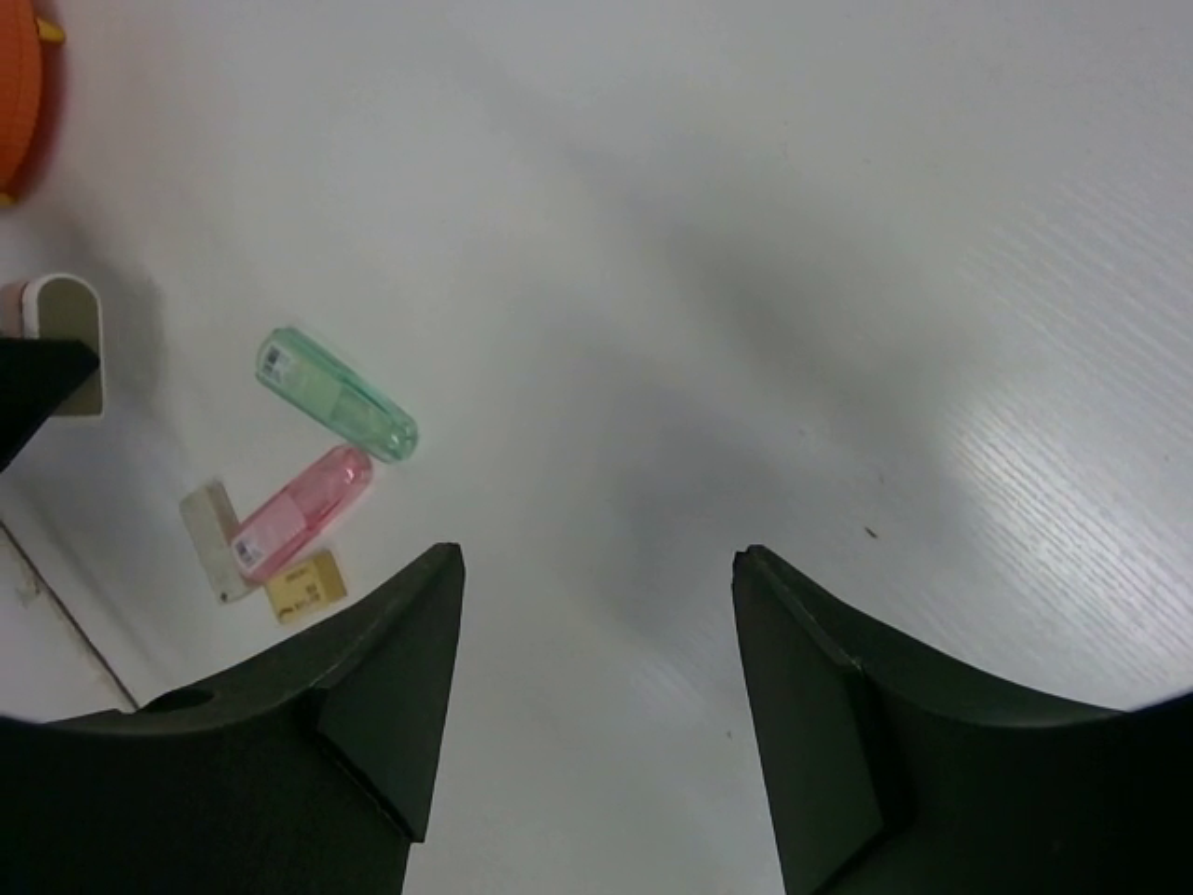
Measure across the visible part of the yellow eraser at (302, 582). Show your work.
Physical size: about 2.2 cm
Edge pixels: (294, 565), (317, 610)
Apparent size = sqrt((317 - 294)^2 + (610 - 565)^2) = 51 px
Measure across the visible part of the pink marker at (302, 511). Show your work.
Physical size: about 2.6 cm
Edge pixels: (282, 489), (320, 530)
Apparent size = sqrt((320 - 282)^2 + (530 - 489)^2) = 56 px
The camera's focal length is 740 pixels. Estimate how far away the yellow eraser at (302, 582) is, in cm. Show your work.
Distance from the camera = focal length * physical size / apparent size = 740 * 2.2 / 51 = 31.9 cm
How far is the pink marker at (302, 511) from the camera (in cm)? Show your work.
Distance from the camera = focal length * physical size / apparent size = 740 * 2.6 / 56 = 34.4 cm
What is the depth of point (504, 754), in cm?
30.3
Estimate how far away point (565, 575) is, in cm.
28.7
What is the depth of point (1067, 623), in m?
0.226
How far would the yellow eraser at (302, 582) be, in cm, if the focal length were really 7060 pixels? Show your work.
Distance from the camera = focal length * physical size / apparent size = 7060 * 2.2 / 51 = 304.5 cm
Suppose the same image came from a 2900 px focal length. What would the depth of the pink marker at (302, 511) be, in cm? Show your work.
Distance from the camera = focal length * physical size / apparent size = 2900 * 2.6 / 56 = 134.6 cm
